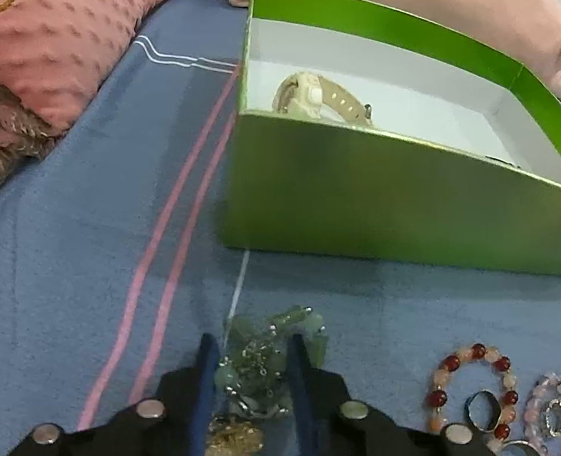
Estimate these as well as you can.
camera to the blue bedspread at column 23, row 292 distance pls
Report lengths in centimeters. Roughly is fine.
12
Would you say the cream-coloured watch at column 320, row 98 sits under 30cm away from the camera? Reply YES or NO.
YES
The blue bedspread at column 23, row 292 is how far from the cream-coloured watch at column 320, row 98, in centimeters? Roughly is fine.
17
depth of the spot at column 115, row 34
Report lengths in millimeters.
209
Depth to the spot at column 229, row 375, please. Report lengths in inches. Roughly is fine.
4
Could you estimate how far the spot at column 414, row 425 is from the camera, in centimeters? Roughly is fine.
12
